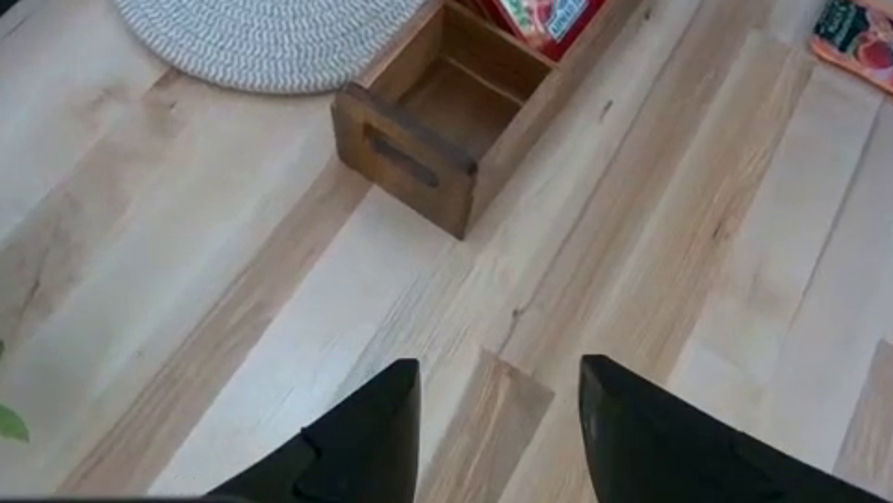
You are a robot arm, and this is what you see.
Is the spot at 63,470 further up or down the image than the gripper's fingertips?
down
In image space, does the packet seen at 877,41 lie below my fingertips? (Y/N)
N
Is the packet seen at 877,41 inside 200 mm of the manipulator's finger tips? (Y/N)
N
